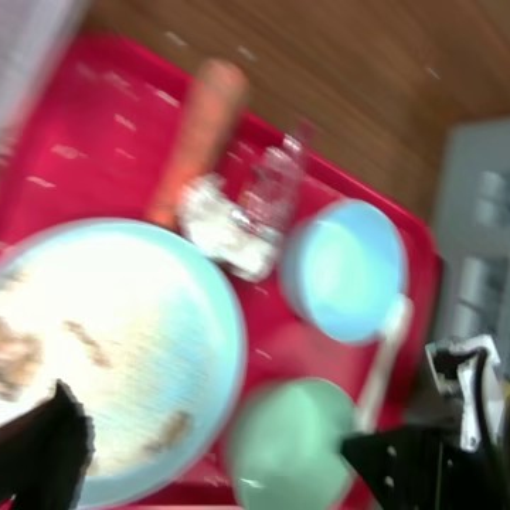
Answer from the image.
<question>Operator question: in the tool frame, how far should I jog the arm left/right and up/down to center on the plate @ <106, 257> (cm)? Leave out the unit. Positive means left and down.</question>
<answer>(+12.4, +6.2)</answer>
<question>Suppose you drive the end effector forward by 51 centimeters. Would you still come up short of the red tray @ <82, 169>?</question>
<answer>No.</answer>
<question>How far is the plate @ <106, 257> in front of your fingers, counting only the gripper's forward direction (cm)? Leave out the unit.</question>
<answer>20.1</answer>
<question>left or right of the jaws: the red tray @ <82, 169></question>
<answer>left</answer>
